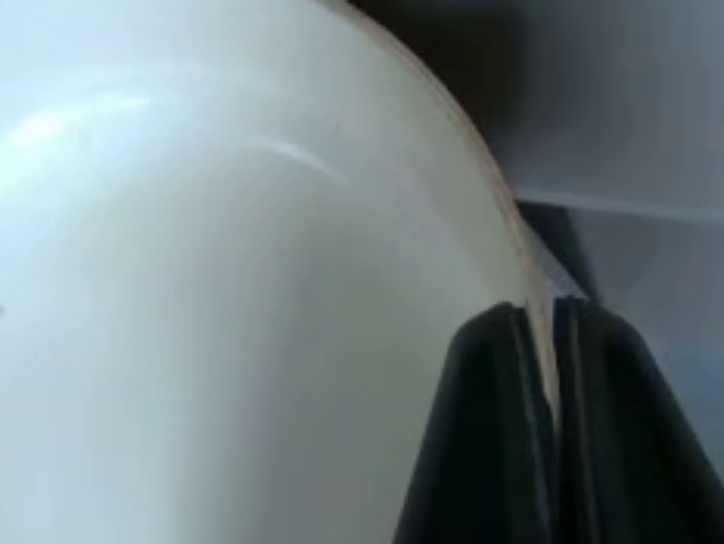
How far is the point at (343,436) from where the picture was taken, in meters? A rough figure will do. Roughly 0.16 meters
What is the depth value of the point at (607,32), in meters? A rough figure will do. Roughly 0.64 meters
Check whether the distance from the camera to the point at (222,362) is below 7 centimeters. Nope
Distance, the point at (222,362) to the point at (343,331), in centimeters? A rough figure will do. Roughly 2 centimeters
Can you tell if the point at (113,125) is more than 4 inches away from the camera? Yep
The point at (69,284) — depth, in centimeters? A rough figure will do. Roughly 19 centimeters
